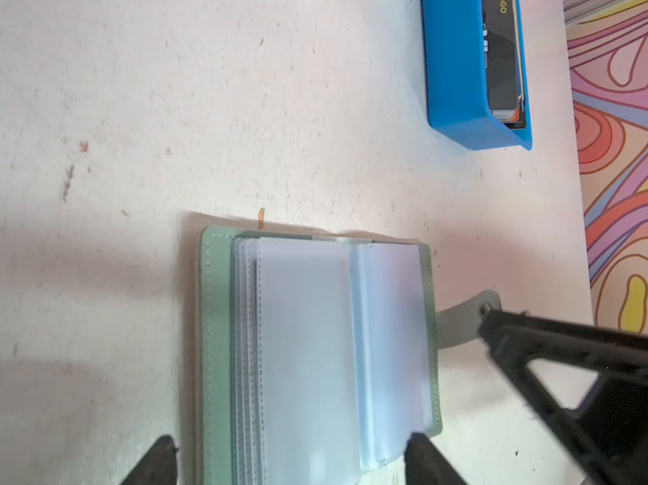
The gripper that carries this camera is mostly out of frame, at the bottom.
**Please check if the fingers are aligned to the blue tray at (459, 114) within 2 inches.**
No

